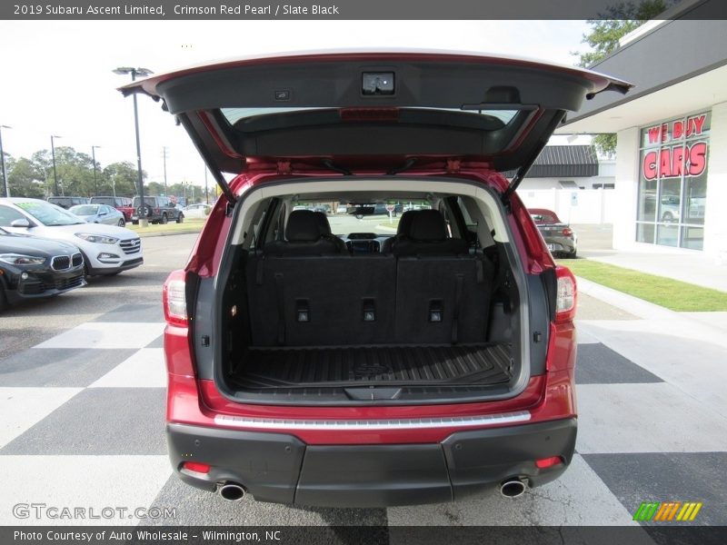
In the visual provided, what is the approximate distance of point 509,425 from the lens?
1996 mm

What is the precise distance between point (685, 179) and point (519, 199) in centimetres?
1254

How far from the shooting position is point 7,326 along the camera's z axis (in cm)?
612

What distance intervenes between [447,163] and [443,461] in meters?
1.44

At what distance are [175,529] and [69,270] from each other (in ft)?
19.1

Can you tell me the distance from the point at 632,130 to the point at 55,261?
1492 centimetres

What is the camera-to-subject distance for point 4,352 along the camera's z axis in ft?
16.6

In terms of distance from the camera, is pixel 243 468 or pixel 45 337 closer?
pixel 243 468

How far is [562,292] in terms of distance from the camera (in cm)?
224

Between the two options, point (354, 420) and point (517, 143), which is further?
point (517, 143)

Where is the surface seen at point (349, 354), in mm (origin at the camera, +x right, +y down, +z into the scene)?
(-82, 482, 2949)

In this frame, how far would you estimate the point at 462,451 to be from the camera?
1.93m

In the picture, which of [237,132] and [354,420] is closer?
[354,420]

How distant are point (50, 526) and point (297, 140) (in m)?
2.22

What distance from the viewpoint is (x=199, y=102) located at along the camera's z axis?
1871 mm

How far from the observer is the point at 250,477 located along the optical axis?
6.43 feet

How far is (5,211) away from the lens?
330 inches

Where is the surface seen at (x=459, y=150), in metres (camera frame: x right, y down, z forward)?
(0.48, -0.61, 2.50)

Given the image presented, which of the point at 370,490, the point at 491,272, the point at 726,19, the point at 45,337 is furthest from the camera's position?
the point at 726,19

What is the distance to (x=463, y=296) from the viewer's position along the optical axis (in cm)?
304

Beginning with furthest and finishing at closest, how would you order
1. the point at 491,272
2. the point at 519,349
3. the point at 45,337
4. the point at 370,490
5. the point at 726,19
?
the point at 726,19
the point at 45,337
the point at 491,272
the point at 519,349
the point at 370,490

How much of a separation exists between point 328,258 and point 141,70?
1746 centimetres

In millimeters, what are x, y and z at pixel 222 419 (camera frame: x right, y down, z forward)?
(-568, 590, 2023)
